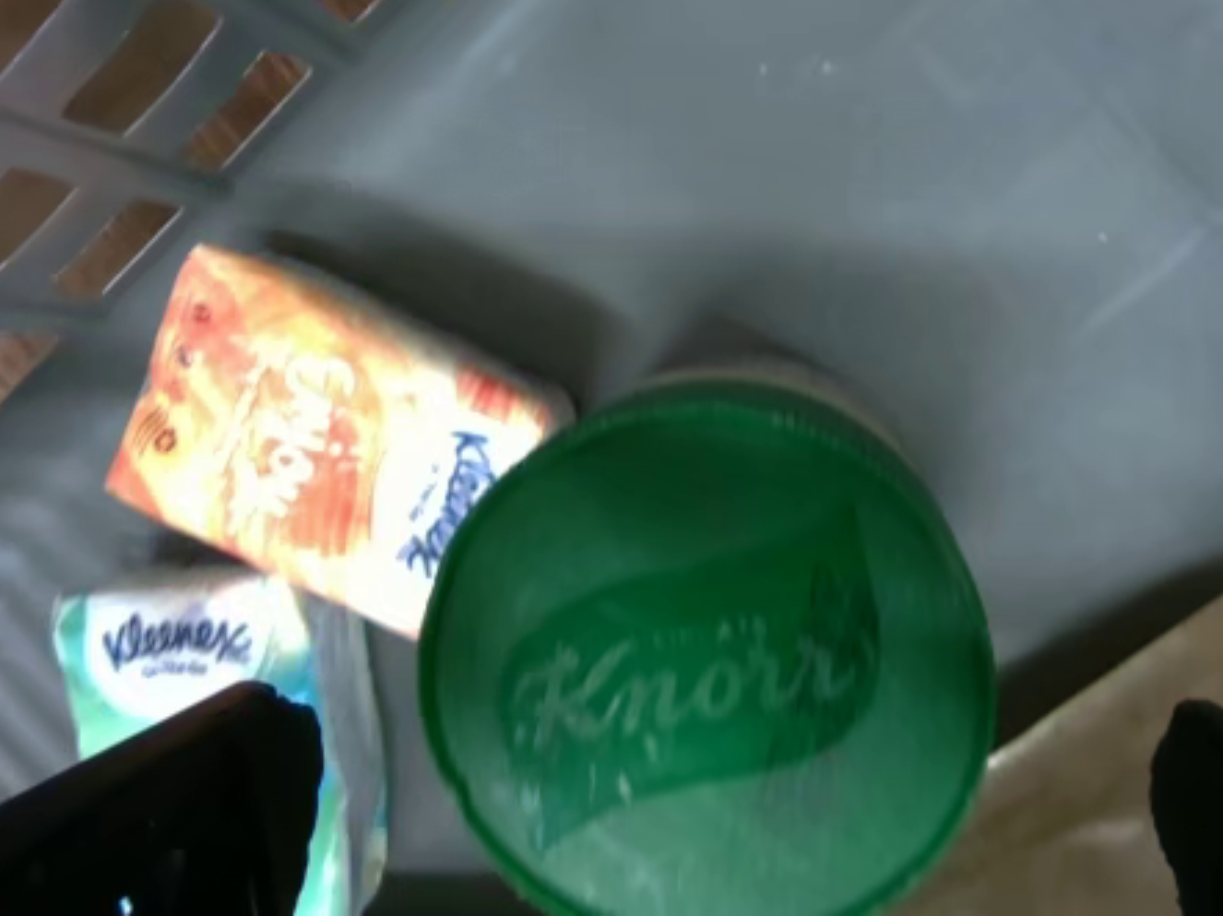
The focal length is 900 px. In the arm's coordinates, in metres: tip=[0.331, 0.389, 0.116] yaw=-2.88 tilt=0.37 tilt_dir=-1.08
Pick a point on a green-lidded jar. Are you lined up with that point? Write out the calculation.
Green-lidded jar: pixel (706, 648)
Going straight down, the gripper lands at: (719, 721)
Offset right in the picture ≈ -0.002 m
Offset up in the picture ≈ 0.008 m
Picture right, in the arm's axes = (cos(yaw), sin(yaw)) = (cos(-2.88), sin(-2.88)) = (-0.966, -0.259)
Picture up, in the arm's axes = (-sin(yaw), cos(yaw)) = (0.259, -0.966)
Move = offset right × picture right + offset up × picture up = -0.002 × (-0.966, -0.259) + 0.008 × (0.259, -0.966) = (0.004, -0.007) m
Goal = tip + move = (0.331, 0.389) + (0.004, -0.007) = (0.335, 0.382) m
Length of the move = √(0.004² + (-0.007)²) = 0.008 m
Lined up (within 0.02 m)? 0.008 < 0.02, so yes
